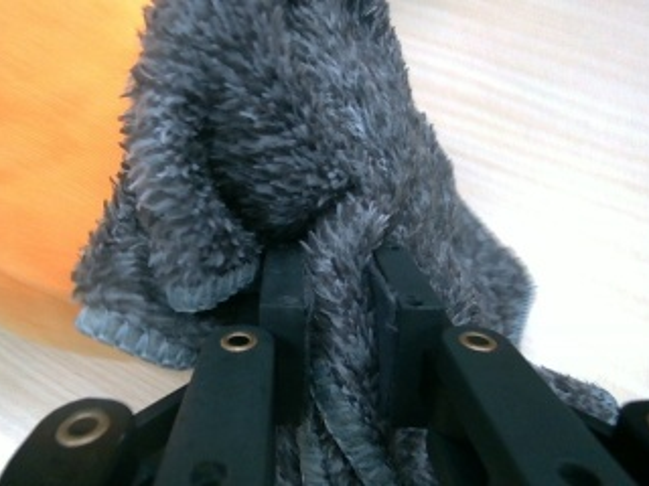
1. Now find how far the surface at <526, 244> is from the surface at <181, 318>. Tell me briefly.
About 16.0 centimetres.
2. Could you figure out which of the surface at <118, 274> and the surface at <613, 90> is farther away? Answer in a sentence.
I'd go with the surface at <613, 90>.
3. Which object, the surface at <526, 244> or the surface at <181, 318>, has more distance to the camera? Tell me briefly.
The surface at <526, 244>, I'd say.
4. Given 20 centimetres, is the surface at <134, 272> nearer the camera than that? True or false?
True.
